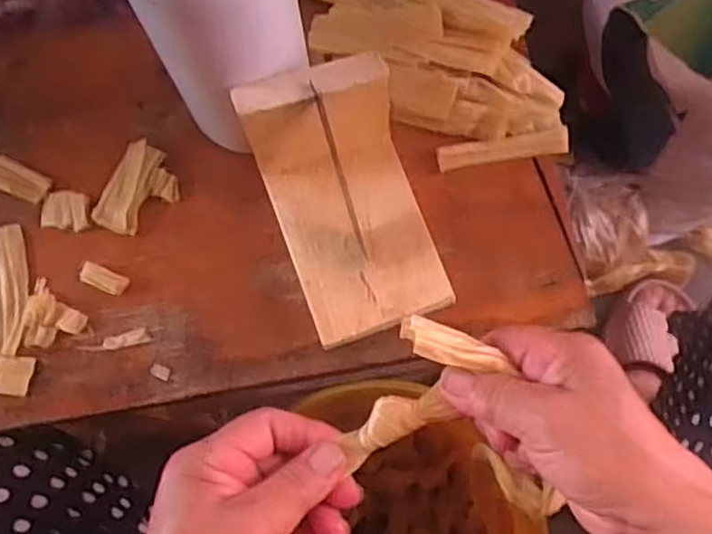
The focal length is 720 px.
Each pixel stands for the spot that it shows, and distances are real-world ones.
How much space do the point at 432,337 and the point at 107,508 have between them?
0.230 metres

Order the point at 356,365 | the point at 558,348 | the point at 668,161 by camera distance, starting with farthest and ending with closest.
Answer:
the point at 668,161 > the point at 356,365 > the point at 558,348

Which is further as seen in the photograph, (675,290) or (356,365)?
(675,290)

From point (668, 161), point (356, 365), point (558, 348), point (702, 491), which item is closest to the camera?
point (702, 491)

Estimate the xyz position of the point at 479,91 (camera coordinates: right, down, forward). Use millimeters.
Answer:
(74, -104, 425)

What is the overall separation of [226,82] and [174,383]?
0.530ft

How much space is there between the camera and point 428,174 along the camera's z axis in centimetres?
42.1

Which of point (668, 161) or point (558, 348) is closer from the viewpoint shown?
point (558, 348)

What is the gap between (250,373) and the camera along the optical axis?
1.299ft

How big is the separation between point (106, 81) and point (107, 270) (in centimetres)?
13.8

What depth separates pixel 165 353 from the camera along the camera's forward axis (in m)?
0.401

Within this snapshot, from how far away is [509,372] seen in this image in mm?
322

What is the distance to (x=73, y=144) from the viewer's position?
0.444 meters

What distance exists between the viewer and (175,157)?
16.98 inches

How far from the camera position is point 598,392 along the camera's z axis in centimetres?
29.1

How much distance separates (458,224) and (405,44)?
0.113m

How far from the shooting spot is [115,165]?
439 mm

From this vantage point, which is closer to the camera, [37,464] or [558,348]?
[558,348]

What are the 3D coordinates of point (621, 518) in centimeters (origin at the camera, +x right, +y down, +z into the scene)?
(10.7, 10.1, 28.5)

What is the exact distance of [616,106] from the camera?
2.353 feet

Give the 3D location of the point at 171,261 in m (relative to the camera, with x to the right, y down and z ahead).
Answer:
(-0.106, -0.003, 0.420)

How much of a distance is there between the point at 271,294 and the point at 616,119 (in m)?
0.493

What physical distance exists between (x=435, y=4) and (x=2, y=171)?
0.900 feet
